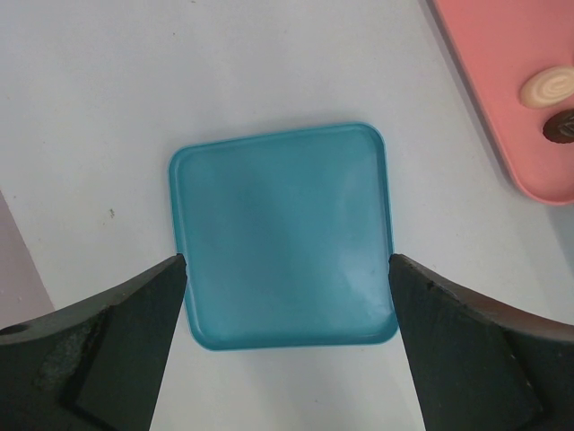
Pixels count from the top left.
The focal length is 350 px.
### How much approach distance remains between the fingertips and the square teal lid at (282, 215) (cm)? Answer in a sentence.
The forward offset of the square teal lid at (282, 215) from the gripper's fingertips along the gripper's axis is 11.3 cm.

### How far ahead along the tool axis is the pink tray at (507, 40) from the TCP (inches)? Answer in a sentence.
The forward distance from the fingertips along the gripper's pointing direction to the pink tray at (507, 40) is 7.3 in.

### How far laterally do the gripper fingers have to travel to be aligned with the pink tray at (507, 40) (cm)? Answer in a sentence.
With respect to the gripper tips, the lateral displacement of the pink tray at (507, 40) is 16.5 cm to the right.

